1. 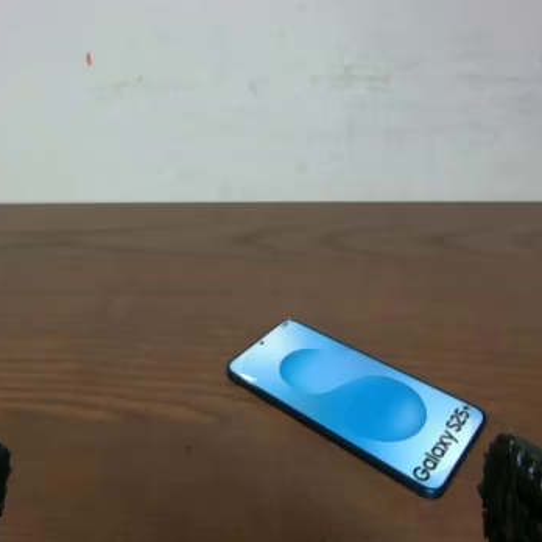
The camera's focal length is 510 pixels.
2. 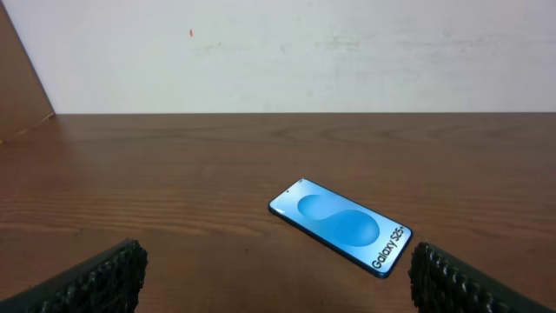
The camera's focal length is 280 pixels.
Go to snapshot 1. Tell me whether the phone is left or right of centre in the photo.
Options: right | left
right
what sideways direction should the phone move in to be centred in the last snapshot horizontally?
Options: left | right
left
